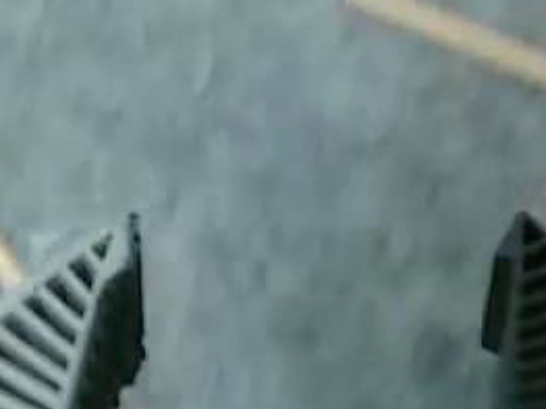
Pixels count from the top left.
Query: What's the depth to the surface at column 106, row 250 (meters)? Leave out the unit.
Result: 0.122
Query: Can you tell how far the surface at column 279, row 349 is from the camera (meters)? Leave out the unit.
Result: 0.245
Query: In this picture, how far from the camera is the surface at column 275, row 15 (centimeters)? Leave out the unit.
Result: 26.8
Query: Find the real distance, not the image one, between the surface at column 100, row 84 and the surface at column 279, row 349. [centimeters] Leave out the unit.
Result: 8.6
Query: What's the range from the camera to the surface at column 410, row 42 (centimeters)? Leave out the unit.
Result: 27.4
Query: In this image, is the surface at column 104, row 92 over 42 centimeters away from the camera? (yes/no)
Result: no
